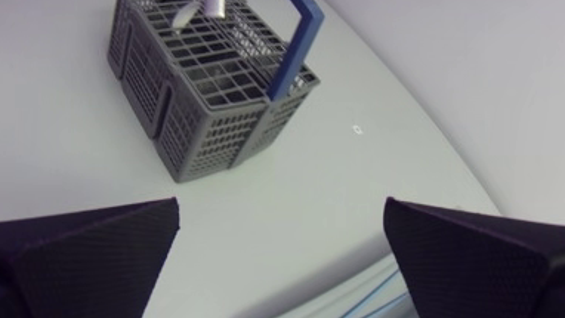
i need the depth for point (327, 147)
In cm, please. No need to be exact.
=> That's 48 cm.
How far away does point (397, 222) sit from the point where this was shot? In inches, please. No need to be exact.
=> Point (397, 222) sits about 4 in away.
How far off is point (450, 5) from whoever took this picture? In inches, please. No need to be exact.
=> 24 in or so.
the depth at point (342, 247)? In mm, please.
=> Approximately 387 mm.
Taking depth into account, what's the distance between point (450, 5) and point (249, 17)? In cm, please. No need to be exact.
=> The distance is about 49 cm.
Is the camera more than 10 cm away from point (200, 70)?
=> yes
